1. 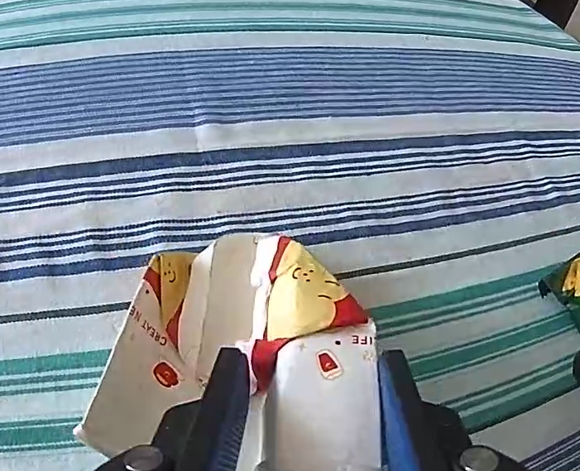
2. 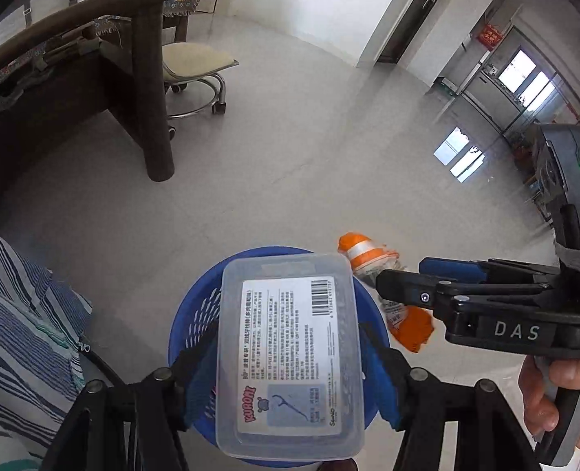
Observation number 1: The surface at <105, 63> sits 20.7 centimetres from the camera.
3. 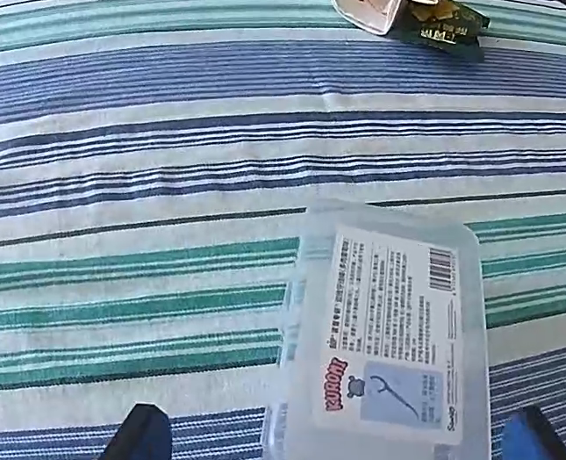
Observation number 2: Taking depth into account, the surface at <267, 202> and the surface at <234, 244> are 15.2 centimetres apart.
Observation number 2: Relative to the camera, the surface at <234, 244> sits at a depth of 54.7 centimetres.
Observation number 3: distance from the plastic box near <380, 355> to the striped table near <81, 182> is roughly 14.0 centimetres
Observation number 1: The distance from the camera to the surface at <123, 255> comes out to 15.6 centimetres.
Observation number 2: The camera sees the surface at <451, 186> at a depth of 104.7 centimetres.
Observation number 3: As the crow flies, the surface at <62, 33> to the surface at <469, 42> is 23.8 centimetres.
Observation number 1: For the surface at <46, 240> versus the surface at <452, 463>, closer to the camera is the surface at <452, 463>.
